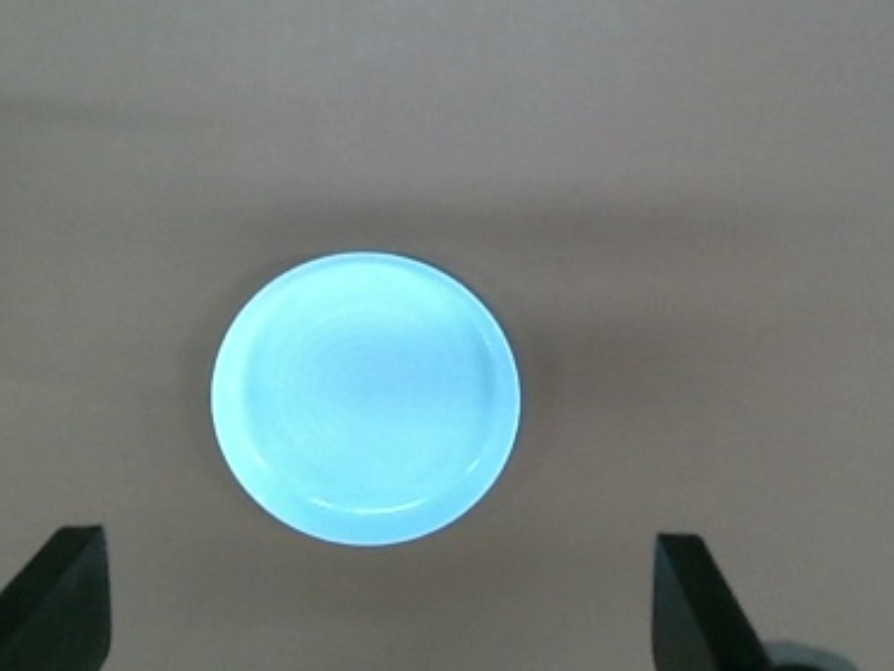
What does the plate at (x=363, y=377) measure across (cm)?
~18.6 centimeters.
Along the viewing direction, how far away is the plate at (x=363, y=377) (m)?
~0.572 meters.
